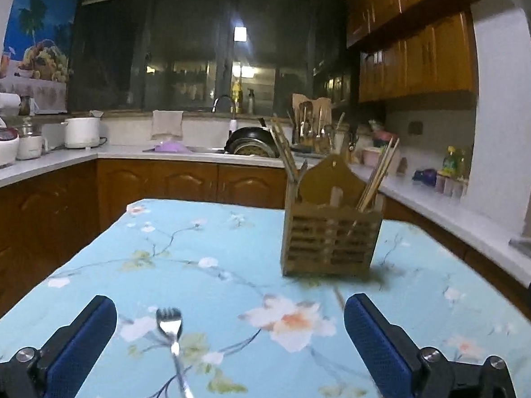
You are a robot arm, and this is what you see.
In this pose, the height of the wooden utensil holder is 103 mm.
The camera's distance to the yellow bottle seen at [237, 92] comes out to 1788 mm.
